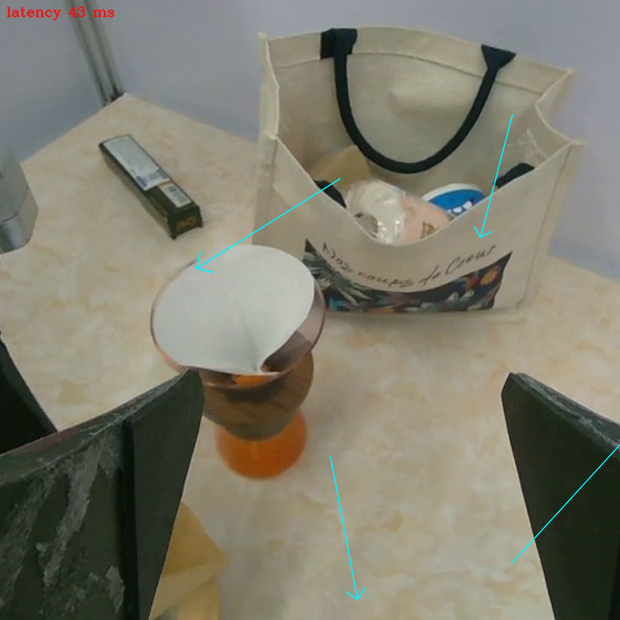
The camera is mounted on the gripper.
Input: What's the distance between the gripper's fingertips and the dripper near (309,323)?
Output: Roughly 18.4cm
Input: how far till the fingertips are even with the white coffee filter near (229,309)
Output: Roughly 15.8cm
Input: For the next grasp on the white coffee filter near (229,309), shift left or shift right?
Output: Left
